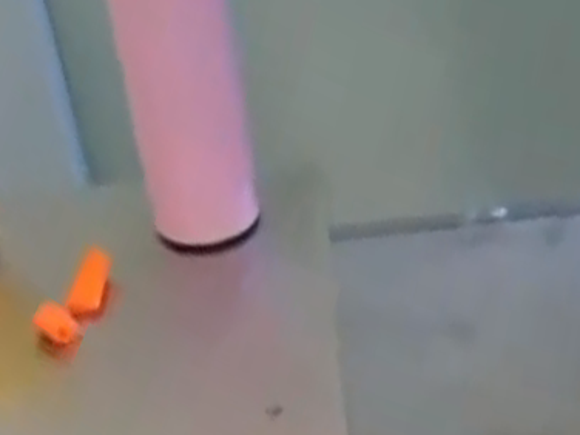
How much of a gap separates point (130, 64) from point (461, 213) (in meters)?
1.68

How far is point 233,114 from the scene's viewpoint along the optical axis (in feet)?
2.01

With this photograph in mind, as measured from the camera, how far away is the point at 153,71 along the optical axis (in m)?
0.60

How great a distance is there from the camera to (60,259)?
6.102ft

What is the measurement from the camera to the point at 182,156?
621mm

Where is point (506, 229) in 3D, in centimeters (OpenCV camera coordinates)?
(38.9, 2.1, 192.8)

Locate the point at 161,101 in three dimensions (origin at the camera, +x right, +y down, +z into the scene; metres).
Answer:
(-0.072, -0.065, 0.607)

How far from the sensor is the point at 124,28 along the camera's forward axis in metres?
0.60

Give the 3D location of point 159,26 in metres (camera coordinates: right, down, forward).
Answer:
(-0.069, -0.101, 0.576)

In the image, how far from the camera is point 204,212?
642 millimetres

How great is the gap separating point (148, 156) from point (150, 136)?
1.4 centimetres

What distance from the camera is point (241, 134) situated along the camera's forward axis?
62.6cm

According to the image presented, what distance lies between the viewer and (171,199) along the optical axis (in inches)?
25.22

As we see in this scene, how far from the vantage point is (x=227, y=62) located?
595 mm
